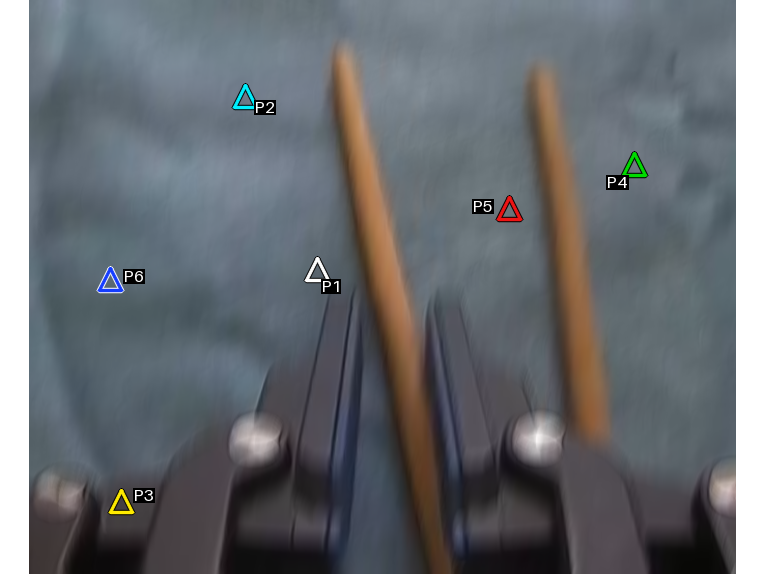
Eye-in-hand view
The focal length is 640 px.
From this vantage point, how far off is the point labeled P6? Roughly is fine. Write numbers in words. One hundred twenty-nine millimetres
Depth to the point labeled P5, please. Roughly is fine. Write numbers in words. One hundred forty-three millimetres
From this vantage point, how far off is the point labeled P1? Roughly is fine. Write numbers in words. One hundred thirty-five millimetres
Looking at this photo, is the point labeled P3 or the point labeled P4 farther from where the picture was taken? The point labeled P4
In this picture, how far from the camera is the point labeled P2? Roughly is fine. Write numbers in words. One hundred forty-three millimetres
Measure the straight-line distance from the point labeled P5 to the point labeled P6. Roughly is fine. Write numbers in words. Ninety millimetres
